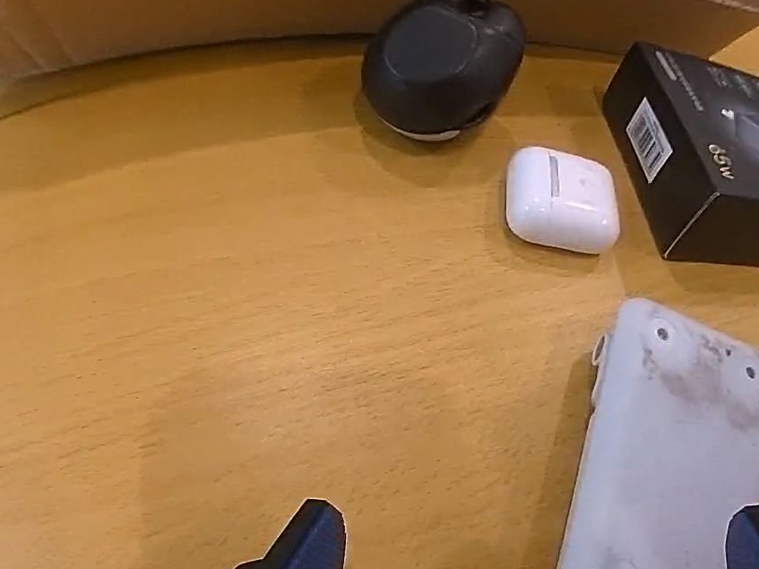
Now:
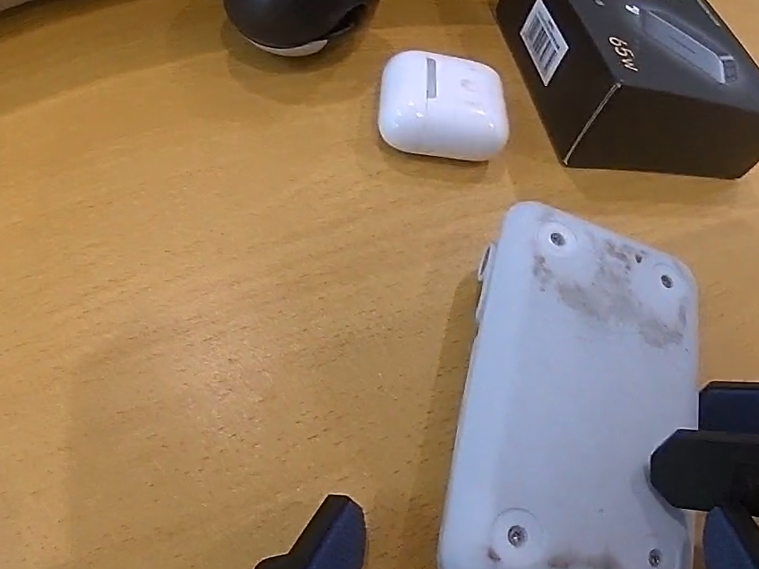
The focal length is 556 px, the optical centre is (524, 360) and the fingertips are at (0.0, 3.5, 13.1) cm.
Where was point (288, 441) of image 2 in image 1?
[426, 490]
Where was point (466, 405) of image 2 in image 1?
[583, 470]
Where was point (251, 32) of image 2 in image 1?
[389, 116]
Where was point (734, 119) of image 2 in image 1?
out of view
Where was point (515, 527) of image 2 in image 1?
out of view
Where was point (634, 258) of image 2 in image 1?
[725, 352]
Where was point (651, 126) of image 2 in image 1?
[742, 226]
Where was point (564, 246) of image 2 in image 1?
[668, 340]
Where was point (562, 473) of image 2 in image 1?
[661, 529]
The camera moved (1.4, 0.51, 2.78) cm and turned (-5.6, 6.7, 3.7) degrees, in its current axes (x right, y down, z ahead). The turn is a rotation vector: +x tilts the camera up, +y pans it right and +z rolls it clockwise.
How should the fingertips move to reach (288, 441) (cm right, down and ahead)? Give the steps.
Match in image 1: (426, 490)
Lens distortion: too large to triangulate
Estimated depth ~ 13.3 cm
Right of the camera ~ -6.1 cm
Down from the camera ~ 2.1 cm
From the fingertips = (right, down, depth) - fingertips = (-6.1, 2.1, 13.3) - (0.0, 3.5, 13.1) = (-6.1, -1.4, 0.2) cm
Would the fingertips close on that exact spot? no
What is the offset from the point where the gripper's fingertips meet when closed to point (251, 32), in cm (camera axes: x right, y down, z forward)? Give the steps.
Match in image 1: (389, 116)
Lens distortion: too large to triangulate
Estimated depth ~ 15.1 cm
Right of the camera ~ -9.5 cm
Down from the camera ~ -11.4 cm
From the fingertips = (right, down, depth) - fingertips = (-9.5, -11.4, 15.1) - (0.0, 3.5, 13.1) = (-9.5, -14.9, 2.0) cm
Would the fingertips close on that exact spot? no
